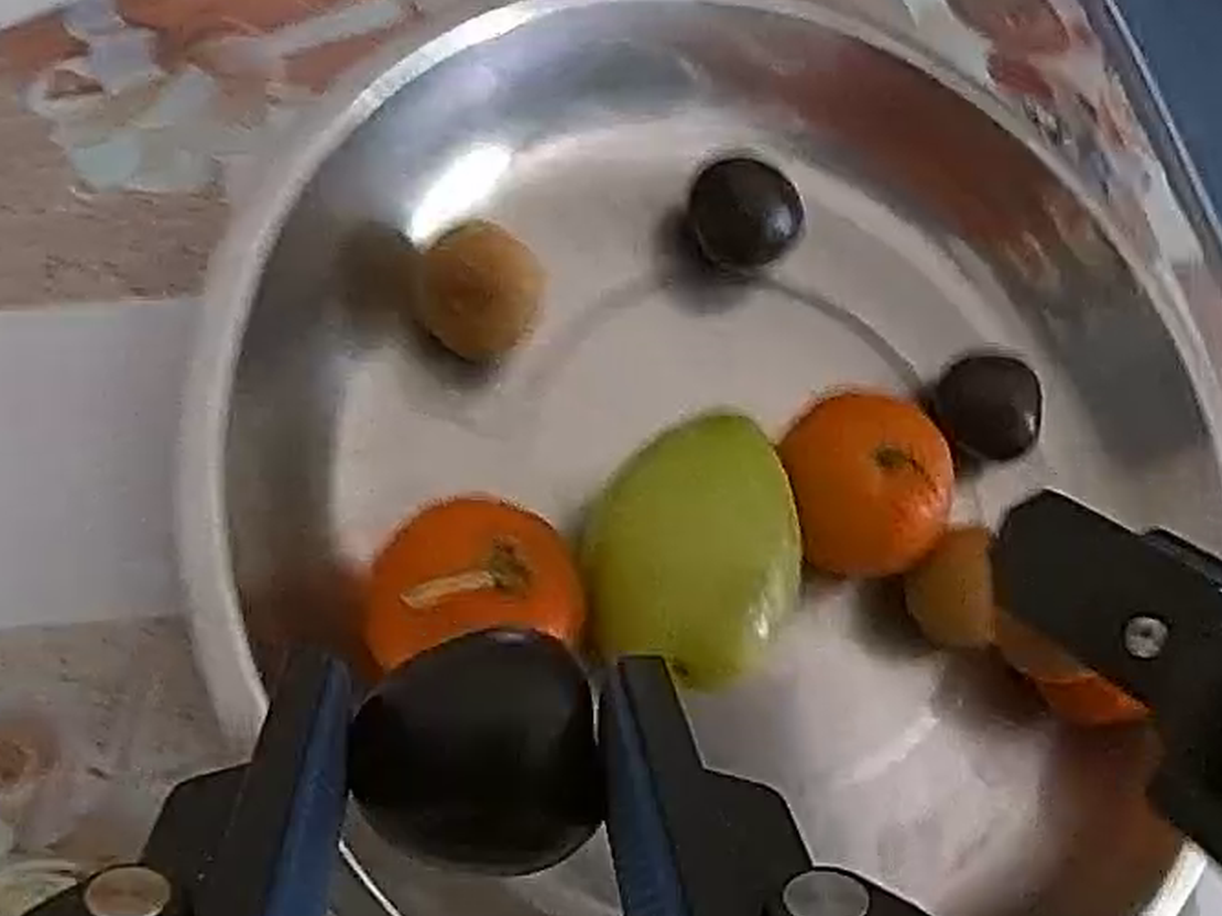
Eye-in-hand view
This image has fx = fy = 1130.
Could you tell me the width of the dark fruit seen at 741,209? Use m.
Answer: Just about 0.025 metres.
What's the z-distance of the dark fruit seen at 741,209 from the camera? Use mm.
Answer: The camera is 233 millimetres from the dark fruit seen at 741,209.
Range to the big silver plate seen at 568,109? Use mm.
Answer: Depth: 240 millimetres.
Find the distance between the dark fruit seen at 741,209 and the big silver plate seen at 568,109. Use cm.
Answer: I'd say 4.3 centimetres.
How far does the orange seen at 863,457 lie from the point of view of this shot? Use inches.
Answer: I'd say 8.0 inches.
